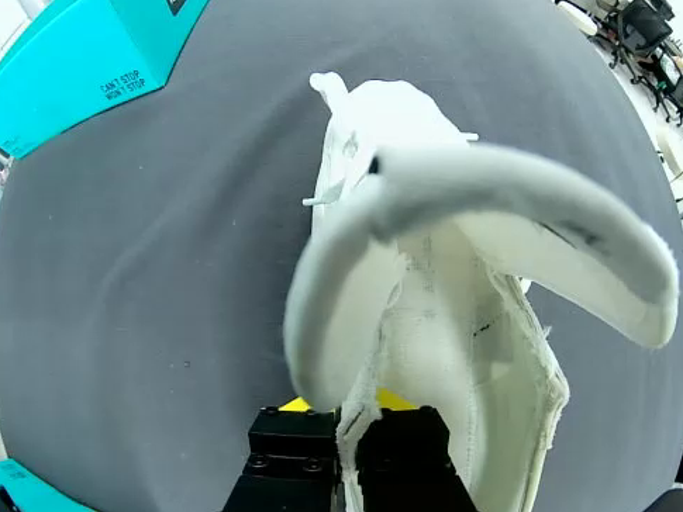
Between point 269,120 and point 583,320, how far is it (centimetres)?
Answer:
29.5
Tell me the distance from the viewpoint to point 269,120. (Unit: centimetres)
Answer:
20.8
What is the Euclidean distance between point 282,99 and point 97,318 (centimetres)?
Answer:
22.7
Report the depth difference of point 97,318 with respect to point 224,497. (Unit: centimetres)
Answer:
2.7
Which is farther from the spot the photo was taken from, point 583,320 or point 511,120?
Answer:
point 511,120
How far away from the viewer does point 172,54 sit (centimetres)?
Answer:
22.1
